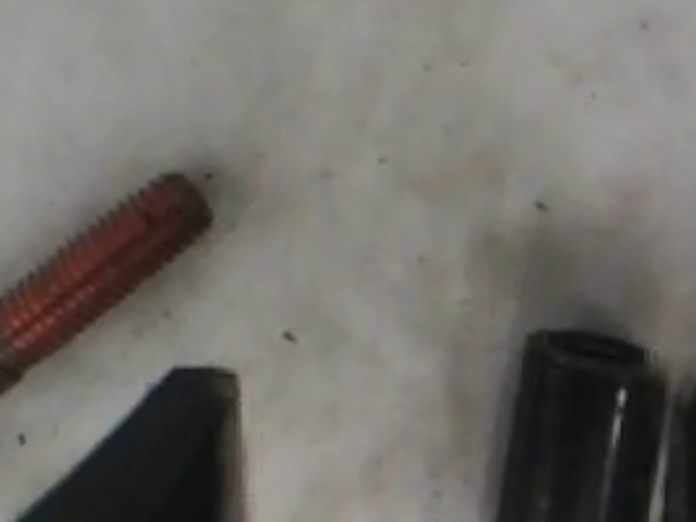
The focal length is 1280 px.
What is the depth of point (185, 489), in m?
0.10
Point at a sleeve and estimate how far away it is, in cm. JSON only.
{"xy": [577, 494], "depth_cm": 15.0}
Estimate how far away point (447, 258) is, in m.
0.16
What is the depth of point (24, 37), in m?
0.16
